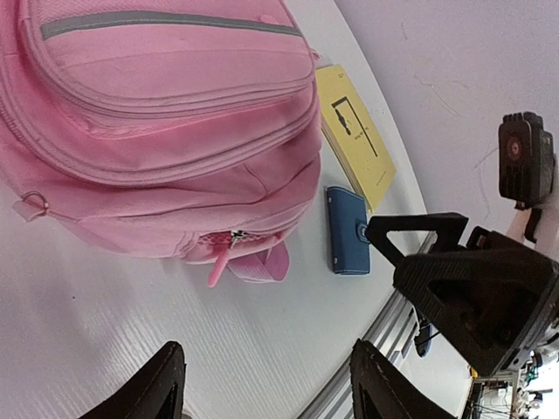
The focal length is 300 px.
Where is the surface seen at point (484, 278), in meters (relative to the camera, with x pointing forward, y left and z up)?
(0.106, -0.094, -0.033)

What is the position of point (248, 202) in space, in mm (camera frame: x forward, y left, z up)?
(182, 15, 1)

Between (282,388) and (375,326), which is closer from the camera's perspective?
(282,388)

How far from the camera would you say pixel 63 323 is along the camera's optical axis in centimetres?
14.4

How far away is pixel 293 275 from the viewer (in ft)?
0.940

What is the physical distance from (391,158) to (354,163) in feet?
0.603

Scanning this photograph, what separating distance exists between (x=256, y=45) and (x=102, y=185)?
0.455ft

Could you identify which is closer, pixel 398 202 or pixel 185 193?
pixel 185 193

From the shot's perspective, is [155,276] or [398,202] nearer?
[155,276]

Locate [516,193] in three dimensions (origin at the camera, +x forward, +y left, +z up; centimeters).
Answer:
(14.4, -15.4, 0.7)

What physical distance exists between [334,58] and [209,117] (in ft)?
1.351

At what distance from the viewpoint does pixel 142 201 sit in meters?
0.133

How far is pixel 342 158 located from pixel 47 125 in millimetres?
350

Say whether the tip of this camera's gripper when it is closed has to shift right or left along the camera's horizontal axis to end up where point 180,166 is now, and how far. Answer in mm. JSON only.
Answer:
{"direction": "left", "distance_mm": 48}

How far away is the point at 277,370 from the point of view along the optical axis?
0.246 m

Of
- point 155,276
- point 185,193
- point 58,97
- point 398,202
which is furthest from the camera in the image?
point 398,202

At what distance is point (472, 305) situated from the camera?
122 mm

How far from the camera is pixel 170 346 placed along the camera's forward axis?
0.084m

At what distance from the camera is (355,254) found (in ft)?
1.137

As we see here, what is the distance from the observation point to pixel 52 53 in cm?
9.2

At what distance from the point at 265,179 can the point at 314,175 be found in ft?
0.157

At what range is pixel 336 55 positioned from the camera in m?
0.497

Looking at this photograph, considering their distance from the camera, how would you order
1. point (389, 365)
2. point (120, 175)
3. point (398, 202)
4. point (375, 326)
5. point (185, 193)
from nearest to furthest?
point (389, 365) → point (120, 175) → point (185, 193) → point (375, 326) → point (398, 202)

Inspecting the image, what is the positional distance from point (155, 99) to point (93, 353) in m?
0.159

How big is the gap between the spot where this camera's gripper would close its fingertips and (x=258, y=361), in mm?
167

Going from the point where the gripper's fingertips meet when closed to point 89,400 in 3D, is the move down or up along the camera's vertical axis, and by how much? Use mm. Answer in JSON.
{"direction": "down", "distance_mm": 75}

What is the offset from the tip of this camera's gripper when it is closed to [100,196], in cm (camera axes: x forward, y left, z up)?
(2.9, 8.0, 5.5)
